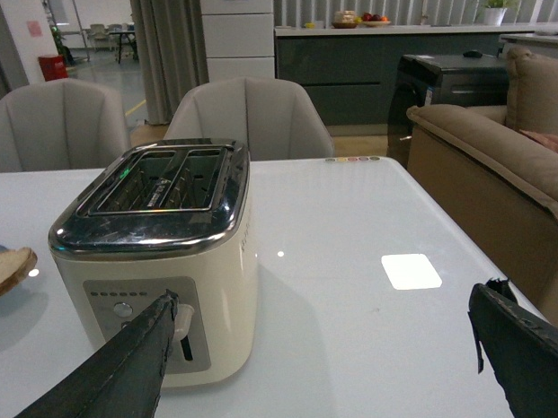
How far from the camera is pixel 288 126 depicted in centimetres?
104.7

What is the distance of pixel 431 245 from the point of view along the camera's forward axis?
572 mm

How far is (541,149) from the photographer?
3.632 feet

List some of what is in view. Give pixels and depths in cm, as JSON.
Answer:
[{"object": "sofa", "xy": [480, 158], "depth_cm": 124.1}, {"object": "toaster", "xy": [156, 256], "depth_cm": 25.0}]

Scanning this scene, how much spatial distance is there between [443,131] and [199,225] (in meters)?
1.461

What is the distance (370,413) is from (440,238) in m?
0.344

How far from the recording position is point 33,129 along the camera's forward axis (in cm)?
102.8

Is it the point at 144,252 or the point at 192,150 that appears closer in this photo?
the point at 144,252

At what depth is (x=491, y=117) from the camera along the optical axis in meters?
1.646

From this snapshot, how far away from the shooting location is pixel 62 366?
386 mm

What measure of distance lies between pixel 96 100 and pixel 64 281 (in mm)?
897

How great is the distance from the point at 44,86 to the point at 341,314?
3.512 feet

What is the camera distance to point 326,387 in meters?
0.360

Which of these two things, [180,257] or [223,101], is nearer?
[180,257]

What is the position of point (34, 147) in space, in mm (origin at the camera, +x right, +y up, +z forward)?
(-718, 181, 1044)

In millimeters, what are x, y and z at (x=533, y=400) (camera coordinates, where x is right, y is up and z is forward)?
(56, -42, 77)

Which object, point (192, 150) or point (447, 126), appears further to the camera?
point (447, 126)

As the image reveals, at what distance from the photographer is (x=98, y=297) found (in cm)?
26.5
